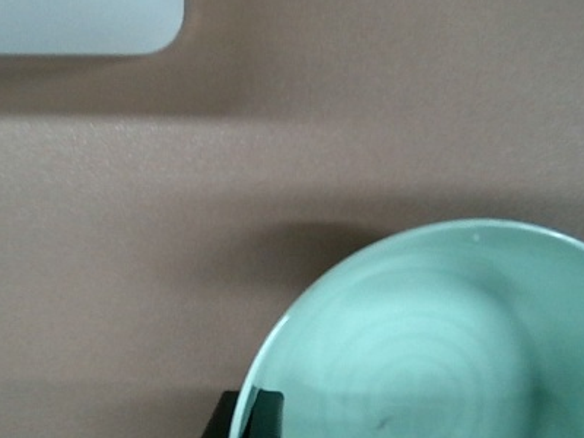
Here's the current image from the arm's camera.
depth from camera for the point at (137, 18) Roughly 0.13 metres
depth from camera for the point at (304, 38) Roughly 0.17 metres
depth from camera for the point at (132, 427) Roughly 0.17 metres
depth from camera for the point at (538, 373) Roughly 0.17 metres
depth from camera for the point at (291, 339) Roughly 0.17 metres
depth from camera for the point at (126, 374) Roughly 0.17 metres
